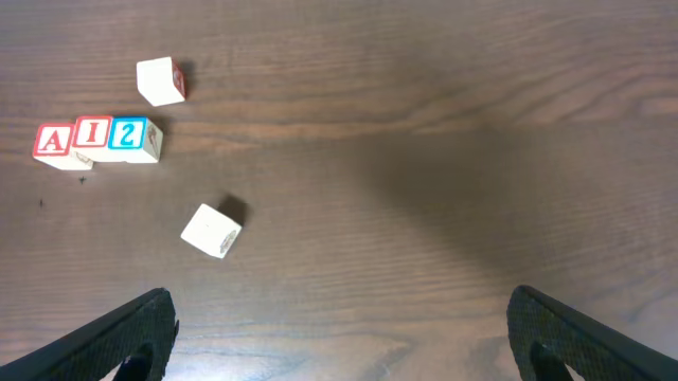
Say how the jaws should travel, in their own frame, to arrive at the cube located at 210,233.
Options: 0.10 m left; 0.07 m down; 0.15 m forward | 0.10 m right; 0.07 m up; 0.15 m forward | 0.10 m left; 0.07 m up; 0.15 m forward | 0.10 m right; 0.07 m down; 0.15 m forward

0.10 m left; 0.07 m down; 0.15 m forward

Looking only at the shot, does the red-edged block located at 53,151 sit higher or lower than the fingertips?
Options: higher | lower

higher

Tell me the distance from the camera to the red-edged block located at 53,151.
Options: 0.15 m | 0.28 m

0.28 m

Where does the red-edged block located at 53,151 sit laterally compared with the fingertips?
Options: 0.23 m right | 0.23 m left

0.23 m left

